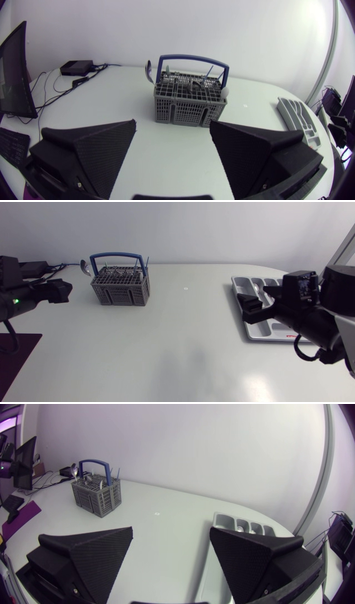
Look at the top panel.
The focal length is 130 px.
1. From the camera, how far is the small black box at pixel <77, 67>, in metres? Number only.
0.585
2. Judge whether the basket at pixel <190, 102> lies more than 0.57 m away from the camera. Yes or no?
No
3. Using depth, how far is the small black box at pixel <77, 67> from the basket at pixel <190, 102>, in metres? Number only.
0.680
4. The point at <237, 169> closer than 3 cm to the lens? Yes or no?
No
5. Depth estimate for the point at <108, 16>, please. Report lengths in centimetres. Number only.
54.8
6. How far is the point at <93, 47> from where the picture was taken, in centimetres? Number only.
66.0
